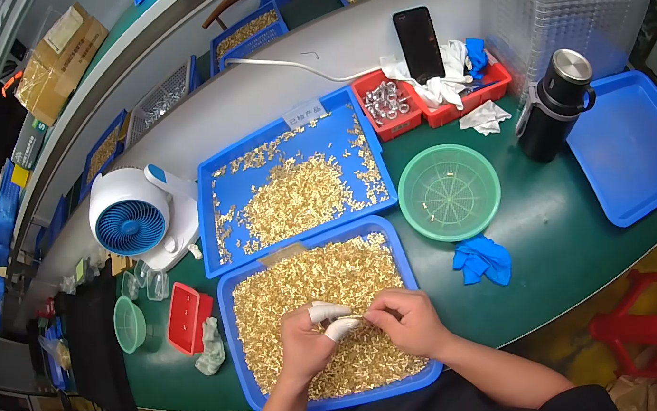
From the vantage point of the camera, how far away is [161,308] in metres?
0.66

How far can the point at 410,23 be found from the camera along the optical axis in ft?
1.46

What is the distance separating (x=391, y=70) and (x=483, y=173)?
27.7 centimetres

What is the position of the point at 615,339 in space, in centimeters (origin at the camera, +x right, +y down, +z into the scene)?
(109.7, 56.2, 62.6)

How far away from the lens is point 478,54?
46.6 centimetres

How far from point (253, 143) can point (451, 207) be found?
0.46 meters

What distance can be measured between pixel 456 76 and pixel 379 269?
40.0cm

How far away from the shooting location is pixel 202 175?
67.4 centimetres

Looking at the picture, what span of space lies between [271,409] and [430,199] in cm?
43.3

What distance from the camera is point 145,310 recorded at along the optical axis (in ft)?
2.21

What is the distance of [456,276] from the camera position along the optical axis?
43.6 cm

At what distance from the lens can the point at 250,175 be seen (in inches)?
25.72

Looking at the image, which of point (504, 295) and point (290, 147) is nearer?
point (504, 295)

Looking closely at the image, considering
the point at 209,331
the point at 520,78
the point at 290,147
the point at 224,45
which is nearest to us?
the point at 520,78

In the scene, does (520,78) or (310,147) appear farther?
(310,147)

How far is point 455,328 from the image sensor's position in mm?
418

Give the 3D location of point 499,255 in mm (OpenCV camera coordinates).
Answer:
(267, 82, 397)

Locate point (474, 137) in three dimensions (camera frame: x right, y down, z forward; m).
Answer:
(0.280, -0.133, 0.504)

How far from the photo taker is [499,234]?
1.413 feet

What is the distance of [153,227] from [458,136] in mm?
674

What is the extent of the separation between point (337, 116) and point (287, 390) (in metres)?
0.53

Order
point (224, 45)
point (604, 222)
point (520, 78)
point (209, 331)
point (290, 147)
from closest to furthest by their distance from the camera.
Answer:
1. point (604, 222)
2. point (520, 78)
3. point (209, 331)
4. point (290, 147)
5. point (224, 45)

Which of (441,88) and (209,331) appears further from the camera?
(209,331)
